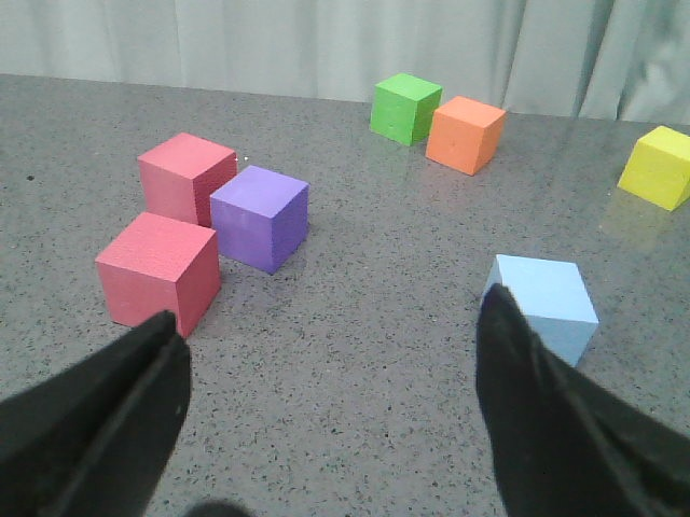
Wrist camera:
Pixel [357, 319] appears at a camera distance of 414 mm.
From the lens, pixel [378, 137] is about 657 mm away.
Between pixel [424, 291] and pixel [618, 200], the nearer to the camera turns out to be pixel [424, 291].
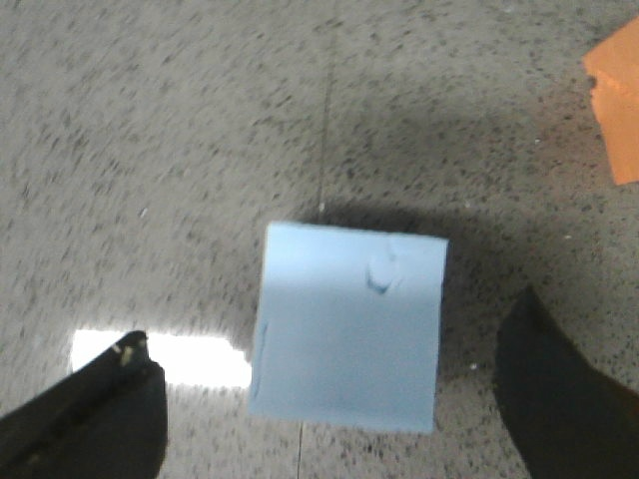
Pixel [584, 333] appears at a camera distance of 214 mm.
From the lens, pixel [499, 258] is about 217 mm away.
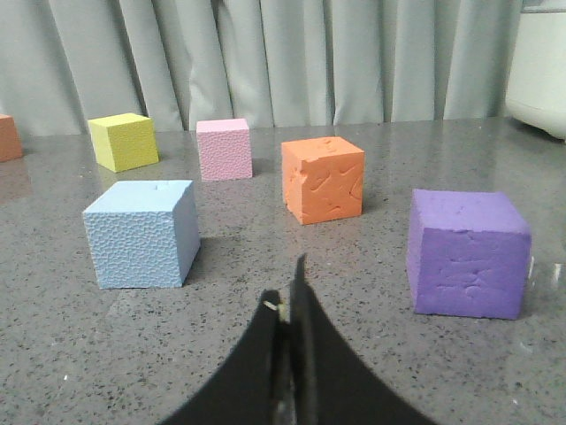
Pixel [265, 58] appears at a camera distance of 719 mm.
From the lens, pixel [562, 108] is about 541 mm away.
